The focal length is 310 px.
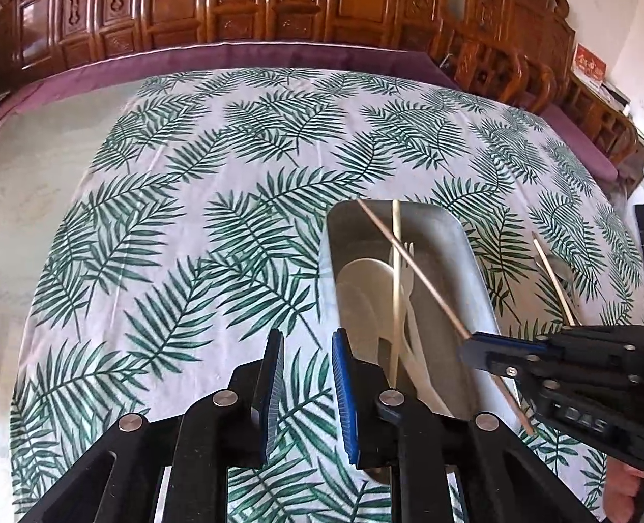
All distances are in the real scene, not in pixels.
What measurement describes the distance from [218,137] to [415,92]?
39.2 cm

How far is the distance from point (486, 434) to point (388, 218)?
0.214m

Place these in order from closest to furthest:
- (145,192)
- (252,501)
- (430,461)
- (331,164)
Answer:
(430,461), (252,501), (145,192), (331,164)

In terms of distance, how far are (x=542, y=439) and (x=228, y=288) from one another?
321 millimetres

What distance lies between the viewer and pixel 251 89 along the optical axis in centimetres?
45.1

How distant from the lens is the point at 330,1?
33.90 inches

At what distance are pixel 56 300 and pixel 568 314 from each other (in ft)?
1.756

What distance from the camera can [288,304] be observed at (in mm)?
251

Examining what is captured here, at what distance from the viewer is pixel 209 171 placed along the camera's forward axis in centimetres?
32.8

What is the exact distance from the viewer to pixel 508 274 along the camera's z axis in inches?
11.88

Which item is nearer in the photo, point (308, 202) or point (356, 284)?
point (356, 284)

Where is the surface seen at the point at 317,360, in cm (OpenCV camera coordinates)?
(-0.3, 7.5, 22.8)

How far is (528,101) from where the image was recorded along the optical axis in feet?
2.341

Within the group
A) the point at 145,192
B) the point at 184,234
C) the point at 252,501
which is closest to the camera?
the point at 252,501

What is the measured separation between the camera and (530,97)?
71.0 centimetres

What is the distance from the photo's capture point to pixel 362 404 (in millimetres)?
85

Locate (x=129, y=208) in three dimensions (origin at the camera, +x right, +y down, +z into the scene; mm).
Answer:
(-204, -56, 285)

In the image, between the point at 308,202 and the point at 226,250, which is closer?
the point at 226,250

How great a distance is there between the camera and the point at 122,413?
179 millimetres

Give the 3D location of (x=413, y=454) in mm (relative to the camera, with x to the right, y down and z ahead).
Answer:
(22, 45, 61)

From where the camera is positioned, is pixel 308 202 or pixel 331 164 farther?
pixel 331 164

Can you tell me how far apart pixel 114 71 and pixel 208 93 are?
688 mm

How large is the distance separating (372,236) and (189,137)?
0.273 meters
